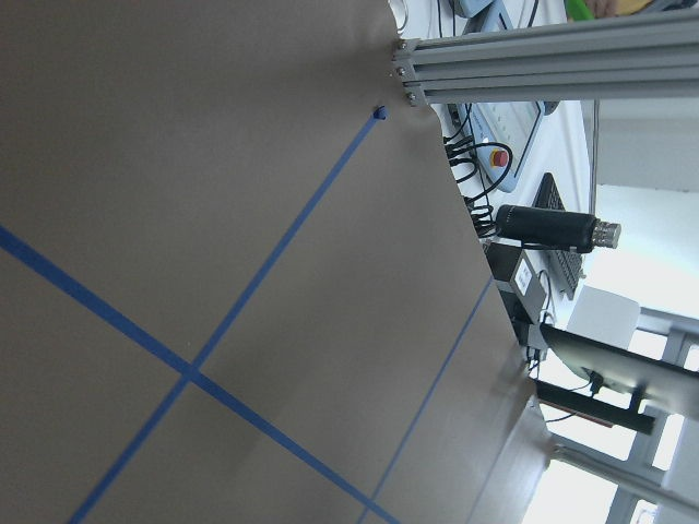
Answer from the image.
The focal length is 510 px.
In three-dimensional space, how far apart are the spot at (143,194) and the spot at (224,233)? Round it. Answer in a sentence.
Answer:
The real-world distance between the spot at (143,194) and the spot at (224,233) is approximately 8 centimetres.
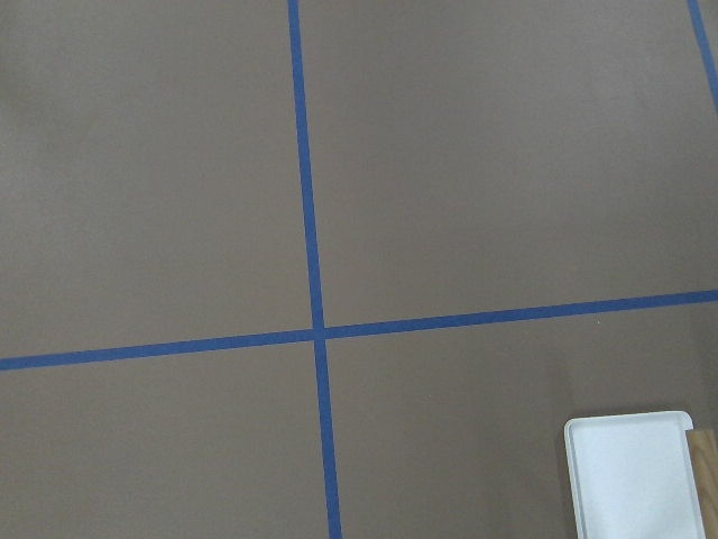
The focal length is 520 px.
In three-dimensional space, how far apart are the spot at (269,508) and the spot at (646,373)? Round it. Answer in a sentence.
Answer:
The real-world distance between the spot at (269,508) and the spot at (646,373) is approximately 34 centimetres.
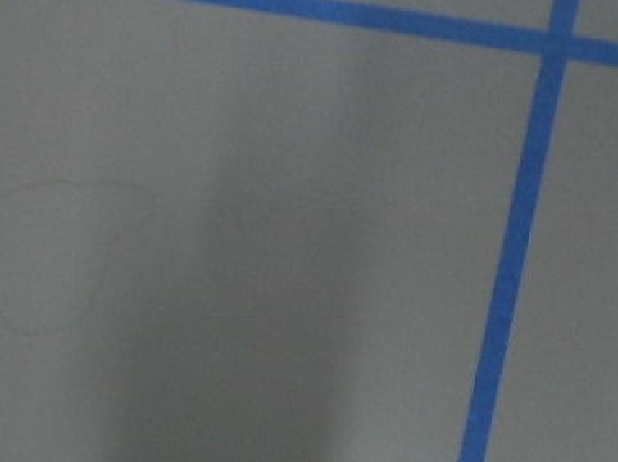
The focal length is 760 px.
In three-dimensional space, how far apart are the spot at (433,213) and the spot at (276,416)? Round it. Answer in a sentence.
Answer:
The real-world distance between the spot at (433,213) and the spot at (276,416) is approximately 11 centimetres.
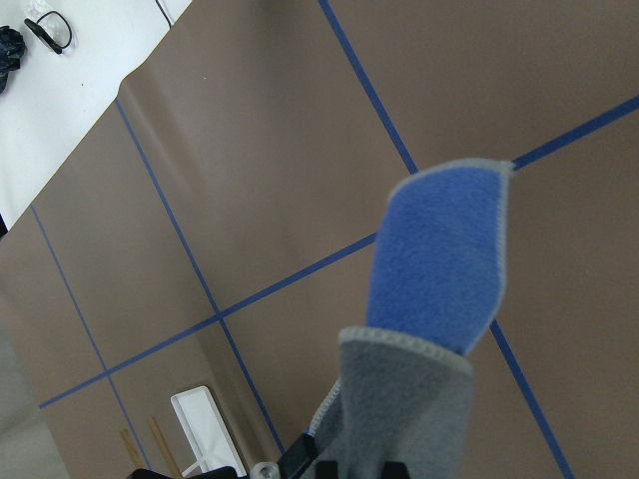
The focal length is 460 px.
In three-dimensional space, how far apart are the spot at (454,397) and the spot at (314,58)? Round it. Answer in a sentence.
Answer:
The real-world distance between the spot at (454,397) and the spot at (314,58) is approximately 45 centimetres.
